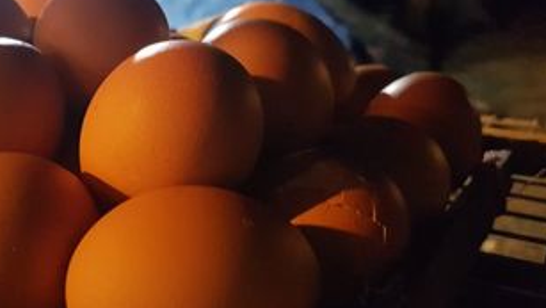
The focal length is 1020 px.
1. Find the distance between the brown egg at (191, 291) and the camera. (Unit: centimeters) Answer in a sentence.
In camera coordinates, the brown egg at (191, 291) has a depth of 21.1 cm.
